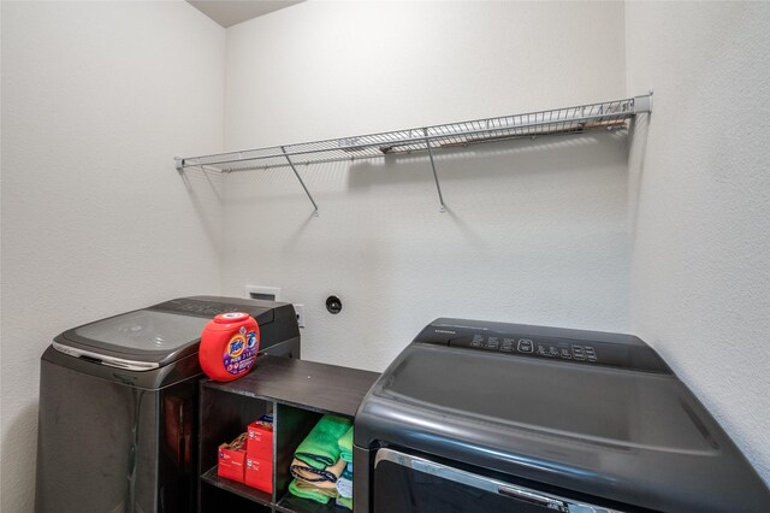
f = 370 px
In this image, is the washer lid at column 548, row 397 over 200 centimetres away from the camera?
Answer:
No
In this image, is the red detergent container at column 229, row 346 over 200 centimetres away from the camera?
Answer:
No
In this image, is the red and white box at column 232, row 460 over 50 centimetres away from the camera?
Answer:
Yes
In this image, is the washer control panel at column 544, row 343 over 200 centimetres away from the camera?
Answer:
No
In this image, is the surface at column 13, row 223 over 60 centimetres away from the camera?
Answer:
Yes
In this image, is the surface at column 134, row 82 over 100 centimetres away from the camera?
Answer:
Yes
